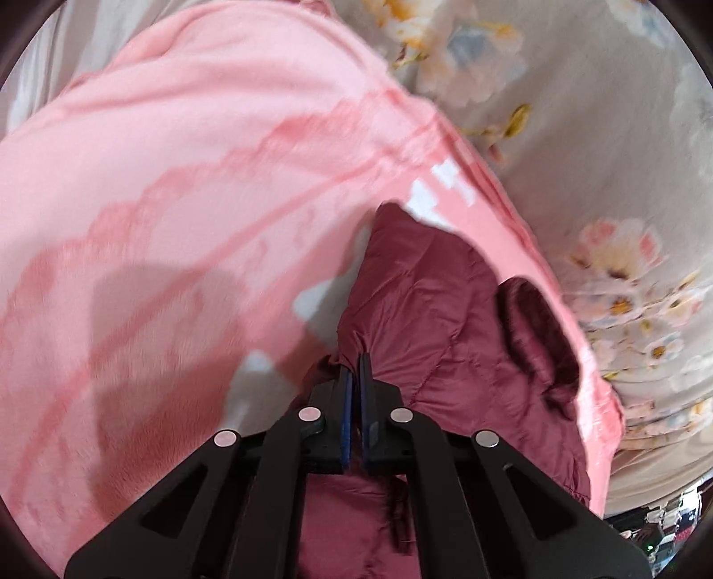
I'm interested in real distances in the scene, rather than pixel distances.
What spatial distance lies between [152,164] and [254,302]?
0.427 feet

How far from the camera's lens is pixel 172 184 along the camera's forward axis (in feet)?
0.487

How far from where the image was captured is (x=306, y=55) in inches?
8.17

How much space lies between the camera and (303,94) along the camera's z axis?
0.210m

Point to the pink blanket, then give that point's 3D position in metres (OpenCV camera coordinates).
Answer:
(178, 201), at (-0.117, -0.058, 0.148)

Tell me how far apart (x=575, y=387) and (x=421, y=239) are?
1.172 feet

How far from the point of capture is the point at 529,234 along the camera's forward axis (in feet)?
1.472

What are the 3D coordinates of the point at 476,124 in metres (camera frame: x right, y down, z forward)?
(0.200, -0.275, 0.365)

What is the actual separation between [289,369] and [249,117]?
0.208 meters

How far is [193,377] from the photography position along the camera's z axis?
11.1 centimetres

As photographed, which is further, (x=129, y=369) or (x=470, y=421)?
(x=470, y=421)

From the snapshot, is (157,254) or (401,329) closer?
(157,254)

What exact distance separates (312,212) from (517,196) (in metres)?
0.400

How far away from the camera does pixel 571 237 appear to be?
0.388m

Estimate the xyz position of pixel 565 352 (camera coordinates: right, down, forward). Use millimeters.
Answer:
(326, 99, 327)

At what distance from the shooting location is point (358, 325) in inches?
5.89

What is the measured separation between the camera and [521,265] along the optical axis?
412 mm

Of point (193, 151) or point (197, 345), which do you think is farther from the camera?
point (193, 151)
